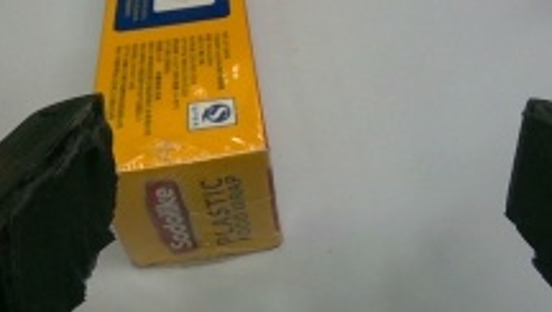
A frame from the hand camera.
What's farther from the viewpoint: the spot at [494, 239] or the spot at [103, 234]?
The spot at [494, 239].
What depth does the camera see the spot at [412, 228] at?
~7.7 inches.
How far into the scene is the spot at [422, 44], counting from the camera?
~10.2 inches.
Identify the one closer to the camera: the spot at [445, 152] or the spot at [514, 280].
The spot at [514, 280].
Determine the distance from the spot at [494, 239] to the spot at [422, 44].
~4.1 inches.
Estimate the distance between the camera and the spot at [292, 249].
~7.7 inches.
